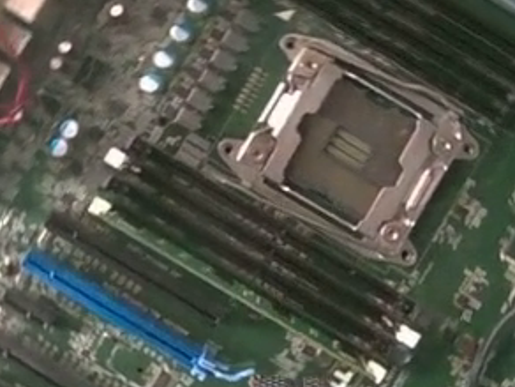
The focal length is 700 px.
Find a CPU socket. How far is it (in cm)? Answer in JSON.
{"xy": [353, 144], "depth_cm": 31.8}
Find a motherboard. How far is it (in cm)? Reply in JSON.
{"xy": [293, 156], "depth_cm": 31.7}
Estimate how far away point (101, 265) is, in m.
0.319
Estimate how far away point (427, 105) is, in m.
0.319
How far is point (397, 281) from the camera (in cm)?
31.8
